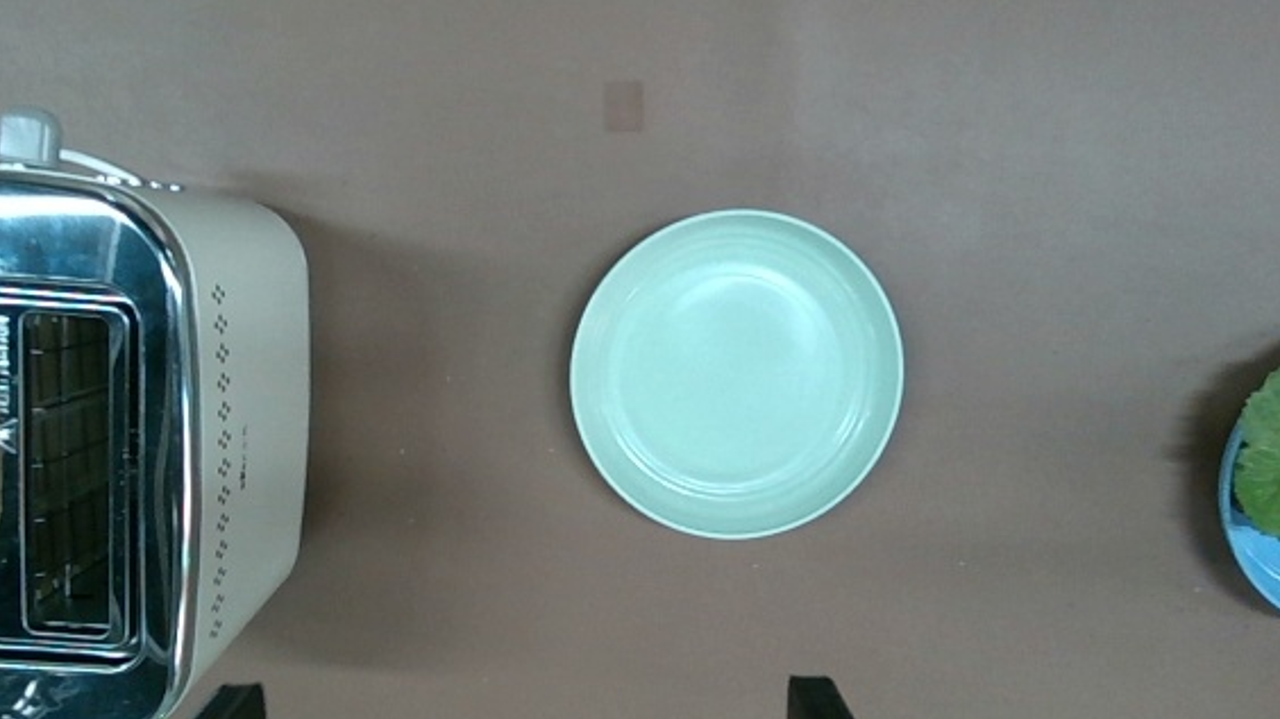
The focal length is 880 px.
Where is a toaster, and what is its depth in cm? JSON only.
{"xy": [139, 307], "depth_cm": 35.4}
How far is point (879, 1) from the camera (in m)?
0.519
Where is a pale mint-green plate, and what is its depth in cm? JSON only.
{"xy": [740, 352], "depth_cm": 53.7}
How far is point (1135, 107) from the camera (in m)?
0.530
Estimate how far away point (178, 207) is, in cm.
38.9
